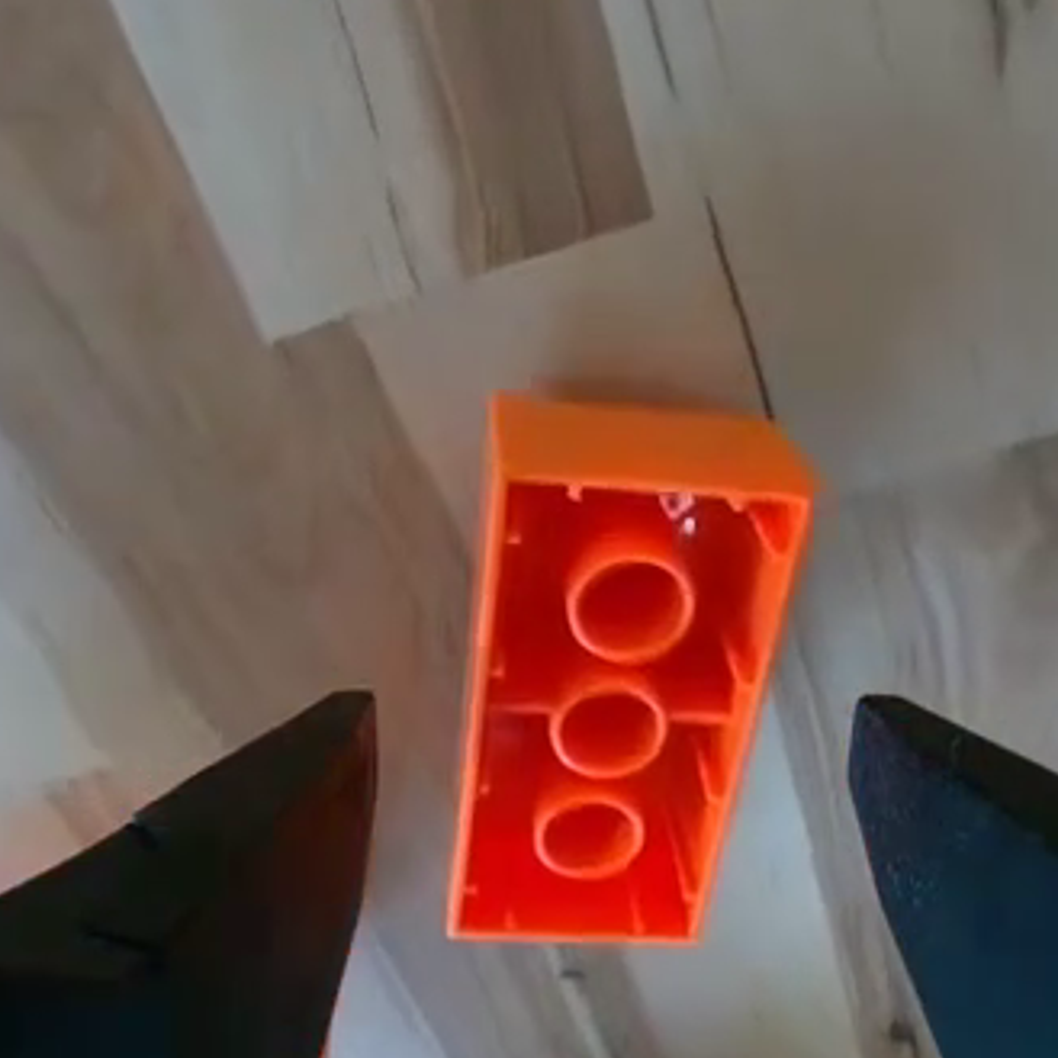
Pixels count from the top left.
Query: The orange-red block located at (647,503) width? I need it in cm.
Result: The orange-red block located at (647,503) is approximately 3.1 centimeters in width.
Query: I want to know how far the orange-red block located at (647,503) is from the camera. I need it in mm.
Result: The distance between the lens and the orange-red block located at (647,503) is 107 millimeters.
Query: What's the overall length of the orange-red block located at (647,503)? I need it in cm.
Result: Along its longest axis, the orange-red block located at (647,503) measures 6.5 centimeters.
